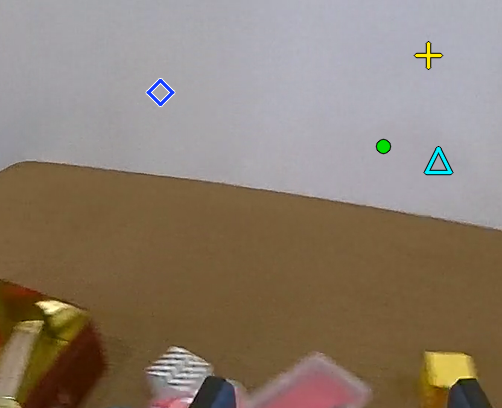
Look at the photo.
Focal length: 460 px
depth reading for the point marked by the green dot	0.522 m
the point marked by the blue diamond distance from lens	0.581 m
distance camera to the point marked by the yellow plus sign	0.454 m
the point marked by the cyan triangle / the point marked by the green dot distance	0.068 m
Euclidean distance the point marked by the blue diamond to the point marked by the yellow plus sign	0.334 m
